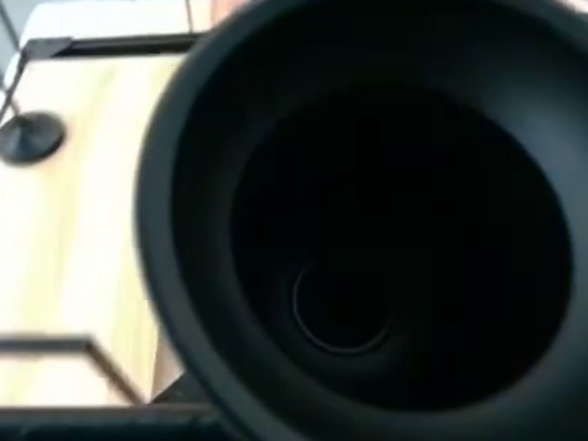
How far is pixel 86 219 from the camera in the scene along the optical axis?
1.490ft

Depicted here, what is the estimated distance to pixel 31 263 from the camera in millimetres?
427

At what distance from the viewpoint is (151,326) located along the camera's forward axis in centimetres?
39.6

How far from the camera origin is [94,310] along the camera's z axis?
0.40 meters

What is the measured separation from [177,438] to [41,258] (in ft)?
1.46

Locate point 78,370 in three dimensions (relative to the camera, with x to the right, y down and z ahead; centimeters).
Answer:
(-15.8, 11.0, 37.4)

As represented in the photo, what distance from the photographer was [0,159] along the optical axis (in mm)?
493

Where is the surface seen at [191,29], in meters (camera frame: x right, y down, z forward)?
(-0.132, -0.244, 0.659)

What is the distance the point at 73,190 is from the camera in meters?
0.47

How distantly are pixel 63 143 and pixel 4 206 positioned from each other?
88mm

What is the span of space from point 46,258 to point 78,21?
39.7 cm

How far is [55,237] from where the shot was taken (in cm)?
44.3

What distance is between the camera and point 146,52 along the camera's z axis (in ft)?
2.04

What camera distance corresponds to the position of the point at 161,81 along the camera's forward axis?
56.2 cm

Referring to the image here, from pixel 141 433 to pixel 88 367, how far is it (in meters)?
0.38

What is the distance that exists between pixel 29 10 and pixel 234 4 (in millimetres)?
1948

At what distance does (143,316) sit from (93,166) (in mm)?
174

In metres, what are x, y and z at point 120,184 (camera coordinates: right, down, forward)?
(-0.163, -0.034, 0.478)
